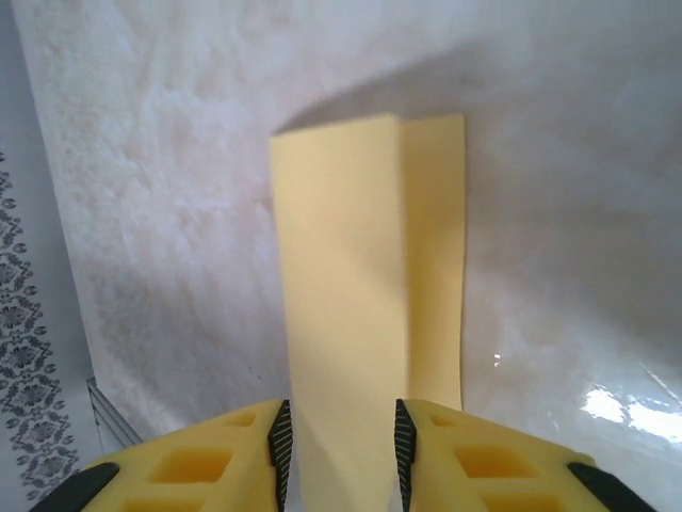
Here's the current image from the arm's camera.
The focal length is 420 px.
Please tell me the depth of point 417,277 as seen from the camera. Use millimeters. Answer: 140 mm from the camera.
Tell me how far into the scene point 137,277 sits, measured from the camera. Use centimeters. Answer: Point 137,277 sits about 35.6 cm away.
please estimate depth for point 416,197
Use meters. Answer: Point 416,197 sits about 0.132 m away.
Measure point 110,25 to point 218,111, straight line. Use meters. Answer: Close to 0.151 m.
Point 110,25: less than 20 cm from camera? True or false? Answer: False.
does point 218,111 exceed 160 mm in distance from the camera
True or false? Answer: True.
